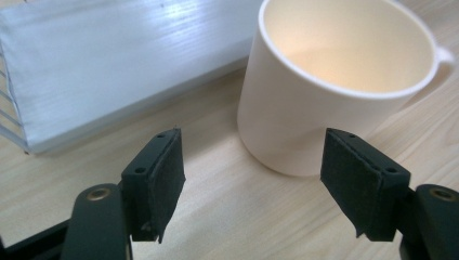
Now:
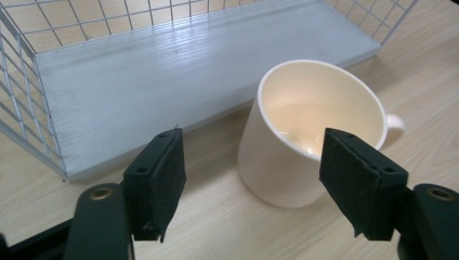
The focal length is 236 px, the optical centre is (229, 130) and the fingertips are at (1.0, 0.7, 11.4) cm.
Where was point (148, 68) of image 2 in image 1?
[129, 24]
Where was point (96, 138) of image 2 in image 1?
[65, 101]
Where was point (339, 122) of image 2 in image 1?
[368, 69]
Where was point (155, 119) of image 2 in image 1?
[137, 79]
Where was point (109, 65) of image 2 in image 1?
[82, 21]
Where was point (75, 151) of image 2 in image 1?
[38, 116]
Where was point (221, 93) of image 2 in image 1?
[216, 48]
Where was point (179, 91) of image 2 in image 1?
[165, 47]
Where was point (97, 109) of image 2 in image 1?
[67, 70]
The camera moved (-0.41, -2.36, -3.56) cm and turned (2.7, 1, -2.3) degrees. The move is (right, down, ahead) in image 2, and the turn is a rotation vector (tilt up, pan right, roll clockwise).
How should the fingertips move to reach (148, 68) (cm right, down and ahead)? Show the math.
In image 1: (129, 24)
Lens distortion: small
Without the rotation = (129, 24) rotated by (-2.7, -1, 2.3) degrees = (130, 32)
Parallax in y = 32 - 68 = -36 px
Pixels from centre = 32 - 130 = -98 px
Depth = (focal length · move down - pixels from centre · move ahead) / parallax = (236 · (-2.36) - (-98) · (-3.56)) / (-36) = (-556.96 - 348.88) / (-36) = -905.84 / (-36) = 25.2 cm
Right of the camera = (x - centre x) · depth / focal length = (148 - 229) · 25.2 / 236 = -8.6 cm
Down from the camera = (y - centre y) · depth / focal length = (68 - 130) · 25.2 / 236 = -6.6 cm
Offset = (right, down, depth) - fingertips = (-8.6, -6.6, 25.2) - (1.0, 0.7, 11.4) = (-9.6, -7.3, 13.8) cm
Would the fingertips close on that exact spot? no
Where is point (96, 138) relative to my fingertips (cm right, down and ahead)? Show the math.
In image 1: (65, 101)
Lens distortion: small
Without the rotation = (65, 101) rotated by (-2.7, -1, 2.3) degrees = (61, 105)
Parallax in x = 61 - 96 = -35 px
Pixels from centre = 61 - 229 = -168 px
Depth = (focal length · move right - pixels from centre · move ahead) / parallax = (236 · (-0.41) - (-168) · (-3.56)) / (-35) = (-96.76 - 598.08) / (-35) = -694.84 / (-35) = 19.9 cm
Right of the camera = (x - centre x) · depth / focal length = (96 - 229) · 19.9 / 236 = -11.2 cm
Down from the camera = (y - centre y) · depth / focal length = (138 - 130) · 19.9 / 236 = 0.7 cm
Offset = (right, down, depth) - fingertips = (-11.2, 0.7, 19.9) - (1.0, 0.7, 11.4) = (-12.2, 0.0, 8.5) cm
Would the fingertips close on that exact spot? no
